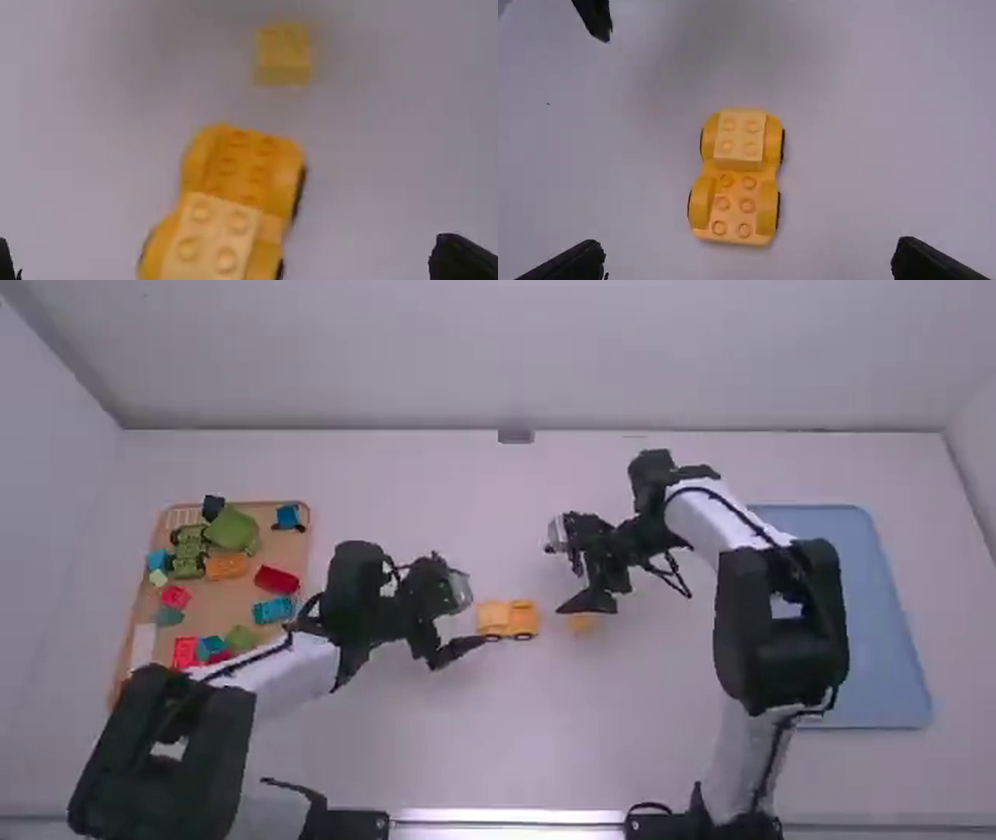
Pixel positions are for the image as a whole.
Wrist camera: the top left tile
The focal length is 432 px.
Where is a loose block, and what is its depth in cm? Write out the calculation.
Location: (284, 53)
Endpoints: (284, 22), (284, 85)
Size in pixels = 85 − 22 = 63 px
Physical size ≈ 4.1 cm
Distance = focal length × physical size / size in pixels = 432 × 4.1 / 63 = 28.1 cm
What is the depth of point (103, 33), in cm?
30.6
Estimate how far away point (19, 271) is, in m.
0.21
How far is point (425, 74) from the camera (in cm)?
26.3
